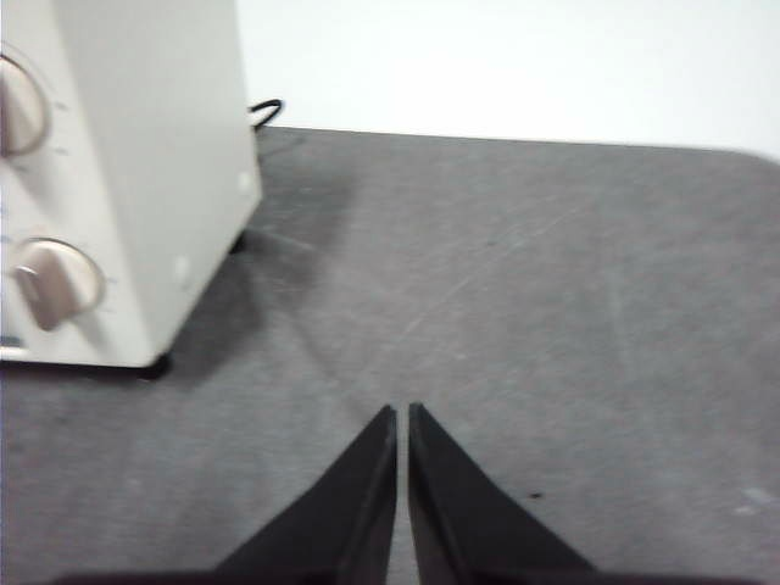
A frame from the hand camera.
Q: fingertips to the oven at x=146, y=157, full move in tool frame pls
(Unit: cm) No need to be exact. Digits only. Positive means right and down and forward.
A: (-11, -4, +14)
